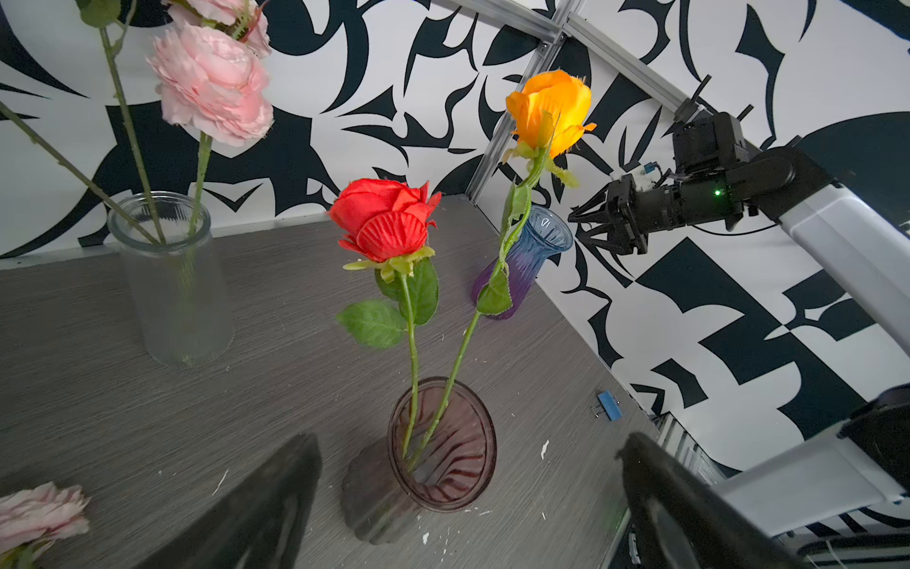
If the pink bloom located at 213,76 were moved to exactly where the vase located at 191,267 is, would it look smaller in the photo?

yes

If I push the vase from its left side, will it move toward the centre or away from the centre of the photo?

toward the centre

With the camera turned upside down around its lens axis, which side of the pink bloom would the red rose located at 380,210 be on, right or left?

left

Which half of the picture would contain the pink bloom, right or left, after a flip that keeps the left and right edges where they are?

left

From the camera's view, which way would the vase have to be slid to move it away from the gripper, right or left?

left

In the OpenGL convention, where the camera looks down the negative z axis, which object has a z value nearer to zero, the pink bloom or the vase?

the pink bloom

